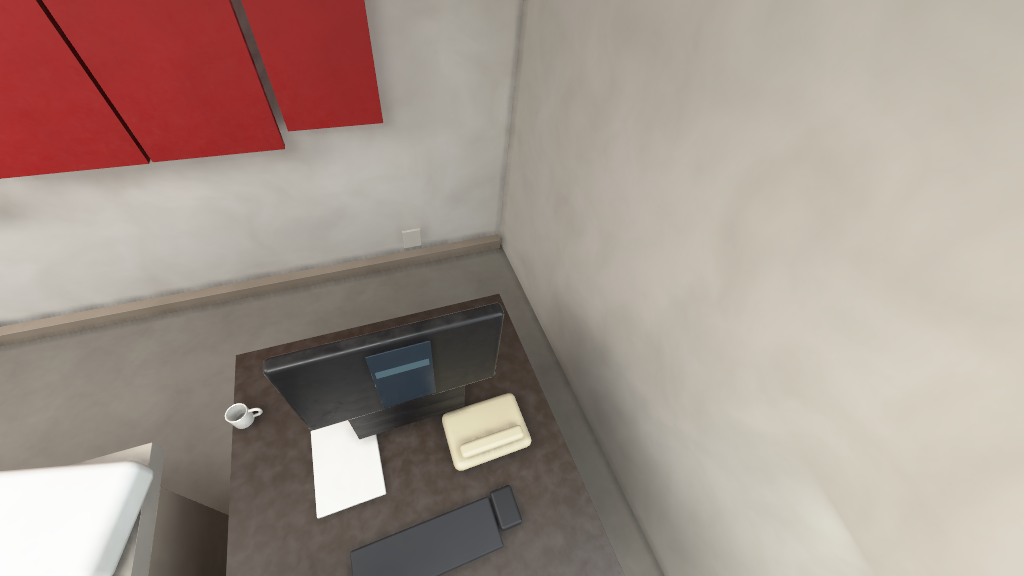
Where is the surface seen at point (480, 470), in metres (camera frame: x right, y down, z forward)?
(-0.115, 0.664, 1.439)

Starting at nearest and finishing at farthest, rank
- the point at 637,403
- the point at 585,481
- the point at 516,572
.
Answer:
the point at 516,572 < the point at 637,403 < the point at 585,481

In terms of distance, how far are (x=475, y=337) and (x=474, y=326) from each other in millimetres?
61

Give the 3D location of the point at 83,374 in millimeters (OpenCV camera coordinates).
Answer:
(-2451, 495, 2263)

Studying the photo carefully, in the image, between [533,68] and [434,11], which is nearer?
[434,11]

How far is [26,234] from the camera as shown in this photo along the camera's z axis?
6.594ft

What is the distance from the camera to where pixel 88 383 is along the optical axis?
87.98 inches

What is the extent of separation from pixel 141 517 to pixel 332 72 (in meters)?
1.813

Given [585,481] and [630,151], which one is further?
[585,481]

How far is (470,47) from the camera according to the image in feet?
6.872

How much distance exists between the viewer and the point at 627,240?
1633mm

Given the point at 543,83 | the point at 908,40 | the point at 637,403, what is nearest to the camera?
the point at 908,40

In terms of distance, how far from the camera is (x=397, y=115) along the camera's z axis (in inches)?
87.72

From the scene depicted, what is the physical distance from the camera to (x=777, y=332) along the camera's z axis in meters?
1.084

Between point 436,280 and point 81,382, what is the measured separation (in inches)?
82.20

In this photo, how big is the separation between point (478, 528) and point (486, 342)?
0.639 m

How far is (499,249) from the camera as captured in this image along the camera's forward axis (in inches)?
127.44

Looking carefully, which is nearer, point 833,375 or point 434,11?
point 833,375

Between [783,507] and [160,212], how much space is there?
3.100m

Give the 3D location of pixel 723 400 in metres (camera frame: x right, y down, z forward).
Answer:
(0.709, 0.377, 1.326)

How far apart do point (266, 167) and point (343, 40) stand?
0.882 metres

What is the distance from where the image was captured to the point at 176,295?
100.34 inches

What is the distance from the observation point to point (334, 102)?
6.206 feet
